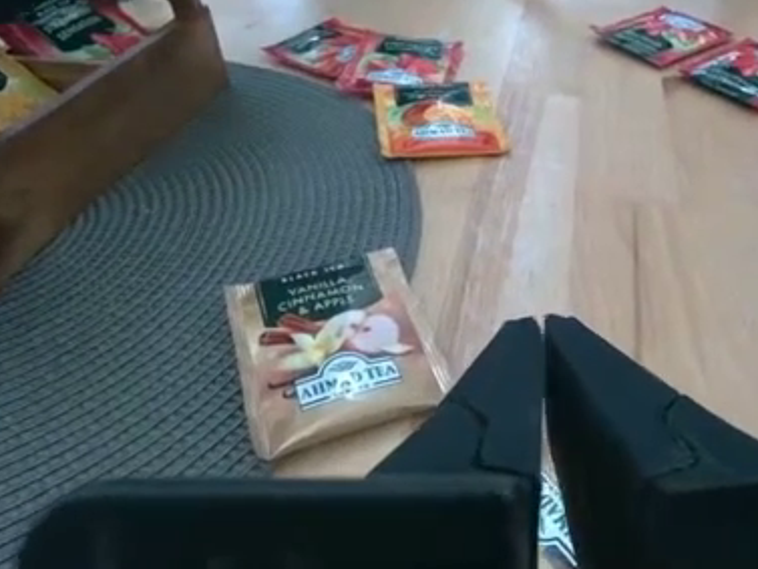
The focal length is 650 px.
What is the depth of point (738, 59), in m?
0.394
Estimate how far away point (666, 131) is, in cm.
33.8
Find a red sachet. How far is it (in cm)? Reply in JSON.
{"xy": [662, 35], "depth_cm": 42.7}
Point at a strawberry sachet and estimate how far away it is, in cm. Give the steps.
Position in the image: (399, 61)
Endpoints: (348, 65), (459, 65)
Apparent span = 459 - 348 = 111 px
Physical span ≈ 6.8 cm
Distance = focal length * physical span / apparent span = 650 * 6.8 / 111 = 39.8 cm
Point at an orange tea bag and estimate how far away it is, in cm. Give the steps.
Position in the image: (435, 119)
Endpoints: (377, 122), (497, 118)
Apparent span = sqrt((497 - 377)^2 + (122 - 118)^2) = 120 px
Physical span ≈ 6.4 cm
Distance = focal length * physical span / apparent span = 650 * 6.4 / 120 = 34.7 cm
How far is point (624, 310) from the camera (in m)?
0.238
